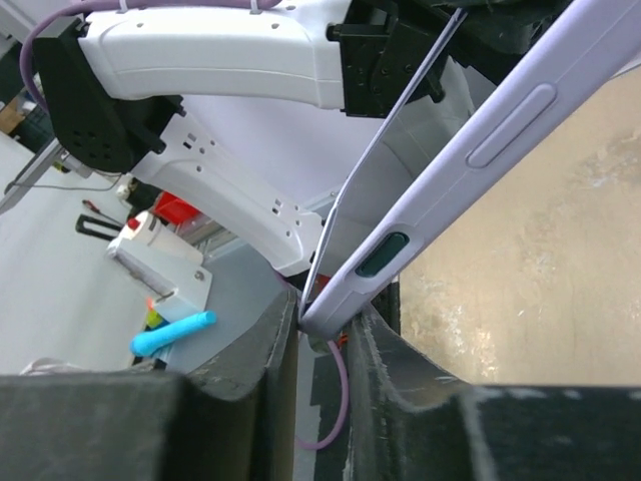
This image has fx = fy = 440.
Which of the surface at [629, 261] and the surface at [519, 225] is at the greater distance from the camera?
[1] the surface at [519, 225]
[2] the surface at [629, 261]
1
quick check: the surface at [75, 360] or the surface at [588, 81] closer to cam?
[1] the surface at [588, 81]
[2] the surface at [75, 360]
1
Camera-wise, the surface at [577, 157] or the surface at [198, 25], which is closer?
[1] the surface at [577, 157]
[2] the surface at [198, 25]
2
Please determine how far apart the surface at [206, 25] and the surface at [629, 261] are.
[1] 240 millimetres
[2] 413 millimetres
2
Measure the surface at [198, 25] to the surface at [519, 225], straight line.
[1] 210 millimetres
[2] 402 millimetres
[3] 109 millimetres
2
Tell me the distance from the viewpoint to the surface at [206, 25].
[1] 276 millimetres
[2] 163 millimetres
1
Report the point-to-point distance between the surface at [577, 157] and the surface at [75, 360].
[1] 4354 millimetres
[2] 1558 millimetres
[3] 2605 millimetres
3
